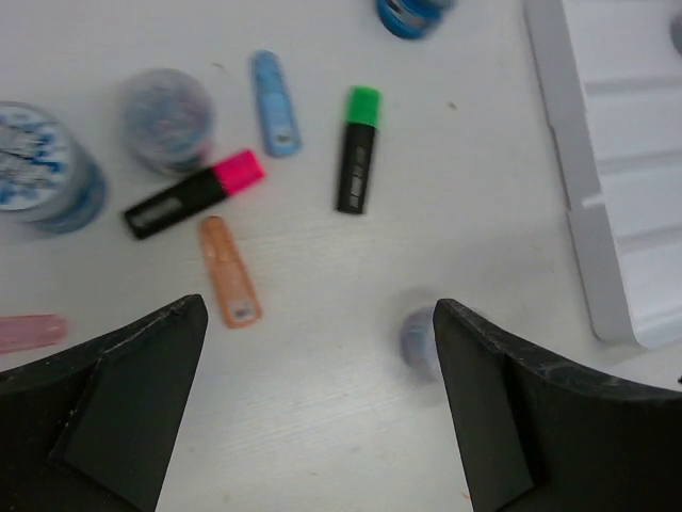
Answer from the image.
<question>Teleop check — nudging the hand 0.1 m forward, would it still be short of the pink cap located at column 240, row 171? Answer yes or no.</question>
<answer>Yes</answer>
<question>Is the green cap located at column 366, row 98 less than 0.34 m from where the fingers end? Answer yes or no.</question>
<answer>Yes</answer>
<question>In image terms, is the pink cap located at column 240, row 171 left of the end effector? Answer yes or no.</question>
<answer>Yes</answer>
